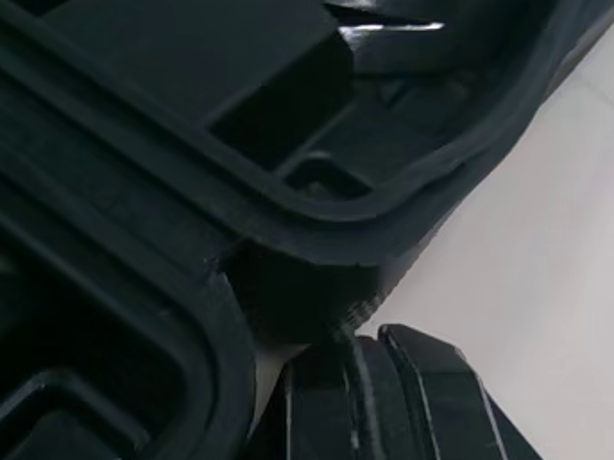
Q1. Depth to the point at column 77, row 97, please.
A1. 8 centimetres

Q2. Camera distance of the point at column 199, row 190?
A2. 7 centimetres

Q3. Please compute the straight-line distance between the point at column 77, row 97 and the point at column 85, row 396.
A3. 3 centimetres

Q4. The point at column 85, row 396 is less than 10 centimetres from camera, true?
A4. yes

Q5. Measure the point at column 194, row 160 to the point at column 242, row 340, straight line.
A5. 2 centimetres

